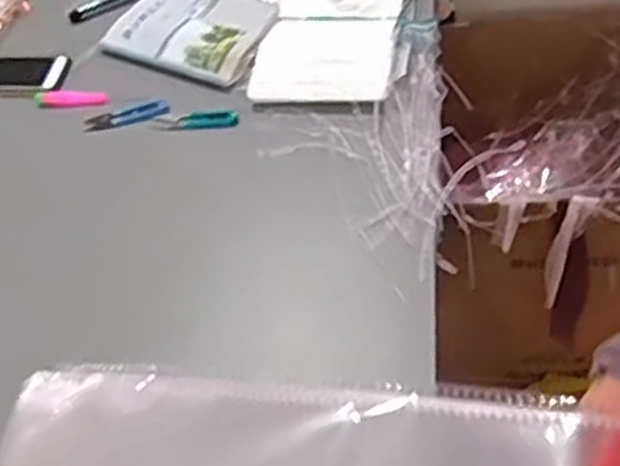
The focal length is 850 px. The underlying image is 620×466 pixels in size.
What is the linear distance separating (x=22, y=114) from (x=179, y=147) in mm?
212

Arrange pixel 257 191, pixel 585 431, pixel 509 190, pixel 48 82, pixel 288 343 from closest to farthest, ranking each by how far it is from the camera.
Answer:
pixel 585 431
pixel 288 343
pixel 257 191
pixel 48 82
pixel 509 190

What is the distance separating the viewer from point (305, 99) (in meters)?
0.996

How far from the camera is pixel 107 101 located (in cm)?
105.1

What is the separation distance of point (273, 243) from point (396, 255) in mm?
139

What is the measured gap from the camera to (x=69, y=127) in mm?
1032

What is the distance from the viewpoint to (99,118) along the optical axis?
3.397 ft

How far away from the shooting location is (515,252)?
3.499ft

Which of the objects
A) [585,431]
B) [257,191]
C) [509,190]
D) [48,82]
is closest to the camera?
[585,431]

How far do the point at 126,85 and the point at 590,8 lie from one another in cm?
64.2

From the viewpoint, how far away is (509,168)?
4.203 feet

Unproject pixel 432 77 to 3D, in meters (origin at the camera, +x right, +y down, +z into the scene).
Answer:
(0.147, -0.187, 1.007)

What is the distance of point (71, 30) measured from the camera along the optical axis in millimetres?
1132

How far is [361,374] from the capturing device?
783mm

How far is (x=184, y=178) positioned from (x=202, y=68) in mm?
159

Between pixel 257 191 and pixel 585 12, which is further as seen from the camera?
pixel 585 12

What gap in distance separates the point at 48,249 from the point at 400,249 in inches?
15.02

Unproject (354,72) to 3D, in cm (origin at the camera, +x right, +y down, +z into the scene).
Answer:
(5.3, -19.1, 100.2)

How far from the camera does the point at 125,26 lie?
1.113 m

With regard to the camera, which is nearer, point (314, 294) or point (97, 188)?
point (314, 294)

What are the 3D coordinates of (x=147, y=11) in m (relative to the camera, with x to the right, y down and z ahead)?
(-0.215, -0.293, 1.124)

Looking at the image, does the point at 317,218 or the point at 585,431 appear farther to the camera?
the point at 317,218

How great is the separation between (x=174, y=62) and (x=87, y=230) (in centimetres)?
24.7
